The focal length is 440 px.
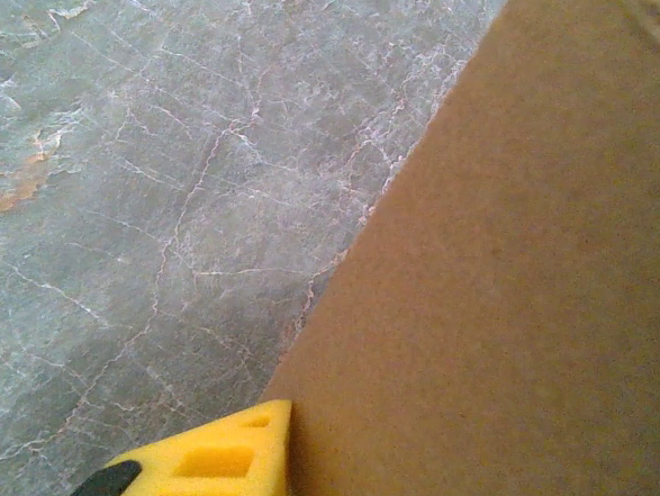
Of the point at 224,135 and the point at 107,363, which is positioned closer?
the point at 107,363

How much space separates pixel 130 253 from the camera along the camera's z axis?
5.36 inches

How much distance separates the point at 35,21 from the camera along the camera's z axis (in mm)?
141

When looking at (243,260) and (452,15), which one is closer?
(243,260)

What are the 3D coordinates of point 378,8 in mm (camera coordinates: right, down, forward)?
(24, -119, 218)

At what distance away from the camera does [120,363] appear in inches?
5.01

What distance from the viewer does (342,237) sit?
6.81 inches

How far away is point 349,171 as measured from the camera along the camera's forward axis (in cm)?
18.3

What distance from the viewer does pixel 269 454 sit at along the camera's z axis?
0.07m

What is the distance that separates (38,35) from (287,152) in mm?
90

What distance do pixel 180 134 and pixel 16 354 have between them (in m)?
0.08

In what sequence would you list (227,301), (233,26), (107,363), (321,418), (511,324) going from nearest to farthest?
(511,324)
(321,418)
(107,363)
(227,301)
(233,26)

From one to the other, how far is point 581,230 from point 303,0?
0.19 meters

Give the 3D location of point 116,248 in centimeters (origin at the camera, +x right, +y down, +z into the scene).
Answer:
(-6.6, 0.0, 13.5)

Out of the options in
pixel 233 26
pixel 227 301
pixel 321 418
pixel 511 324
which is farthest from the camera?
pixel 233 26

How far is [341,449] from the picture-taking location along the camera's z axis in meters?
0.07

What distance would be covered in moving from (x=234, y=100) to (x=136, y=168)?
0.05m

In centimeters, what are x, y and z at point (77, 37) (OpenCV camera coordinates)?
(-8.5, -7.1, 14.6)

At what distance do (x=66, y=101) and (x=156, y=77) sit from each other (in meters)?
0.03

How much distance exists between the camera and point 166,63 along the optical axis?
0.16 meters

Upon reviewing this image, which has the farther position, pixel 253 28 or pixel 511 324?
pixel 253 28

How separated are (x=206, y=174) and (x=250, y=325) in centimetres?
5.5

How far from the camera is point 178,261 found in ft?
0.47
